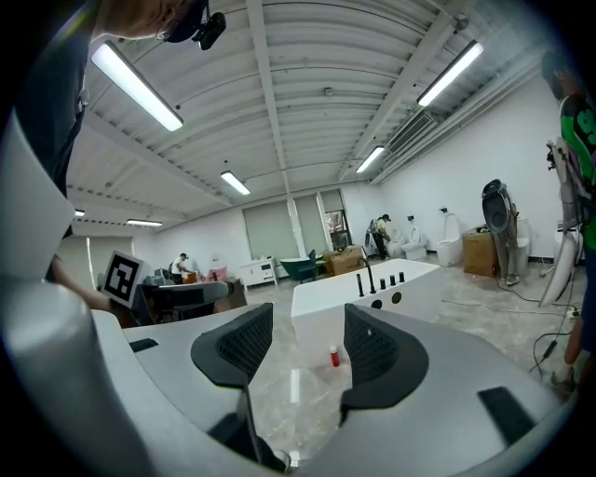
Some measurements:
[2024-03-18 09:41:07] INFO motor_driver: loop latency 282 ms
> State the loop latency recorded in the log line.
The recorded loop latency is 282 ms.
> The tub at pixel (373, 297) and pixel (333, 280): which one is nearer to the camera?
the tub at pixel (373, 297)
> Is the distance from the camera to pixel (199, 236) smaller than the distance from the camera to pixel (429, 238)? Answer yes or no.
no
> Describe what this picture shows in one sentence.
A wide-angle view past a gripper's dark jaws shows a bright room with a white bathtub, several toilets along the wall, cardboard boxes and a few people.
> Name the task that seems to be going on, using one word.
Grasping
